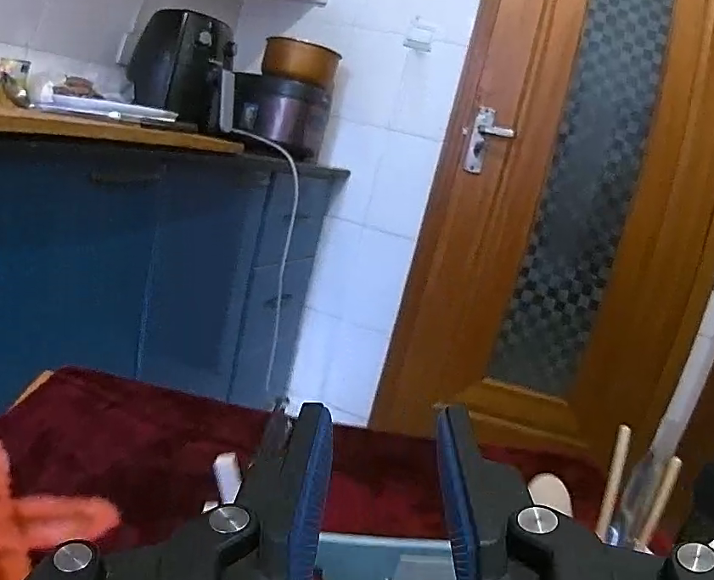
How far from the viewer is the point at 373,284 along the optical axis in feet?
5.168

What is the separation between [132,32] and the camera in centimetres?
117.8

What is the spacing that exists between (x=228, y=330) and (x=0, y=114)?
819 millimetres

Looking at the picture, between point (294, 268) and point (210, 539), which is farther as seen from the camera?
point (294, 268)

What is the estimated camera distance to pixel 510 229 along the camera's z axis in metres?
1.350

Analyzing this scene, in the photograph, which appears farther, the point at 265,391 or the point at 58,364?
the point at 265,391

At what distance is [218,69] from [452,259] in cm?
77.4

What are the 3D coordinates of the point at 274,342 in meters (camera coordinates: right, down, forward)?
(-0.237, 0.151, 1.496)

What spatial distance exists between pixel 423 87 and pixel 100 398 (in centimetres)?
129.5

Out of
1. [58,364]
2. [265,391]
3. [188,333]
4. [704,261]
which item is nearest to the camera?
[58,364]

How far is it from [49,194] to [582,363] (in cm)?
134.1

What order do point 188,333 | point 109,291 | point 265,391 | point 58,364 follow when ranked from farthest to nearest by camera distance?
point 265,391, point 188,333, point 109,291, point 58,364

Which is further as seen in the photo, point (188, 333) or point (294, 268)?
point (294, 268)

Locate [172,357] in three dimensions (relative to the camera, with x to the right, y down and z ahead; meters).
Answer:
(-0.379, 0.139, 1.027)

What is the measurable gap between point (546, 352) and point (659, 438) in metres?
0.460

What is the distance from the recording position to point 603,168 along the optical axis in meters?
1.269

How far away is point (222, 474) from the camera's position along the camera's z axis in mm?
166

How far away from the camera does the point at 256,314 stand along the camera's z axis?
134.0 cm

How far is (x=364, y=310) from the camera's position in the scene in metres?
1.597

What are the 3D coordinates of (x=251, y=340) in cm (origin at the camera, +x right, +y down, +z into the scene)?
(-27.6, 13.3, 135.2)

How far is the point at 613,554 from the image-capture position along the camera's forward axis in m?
0.071

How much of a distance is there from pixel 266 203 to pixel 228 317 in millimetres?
278

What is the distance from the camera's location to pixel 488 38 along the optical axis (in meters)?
1.264
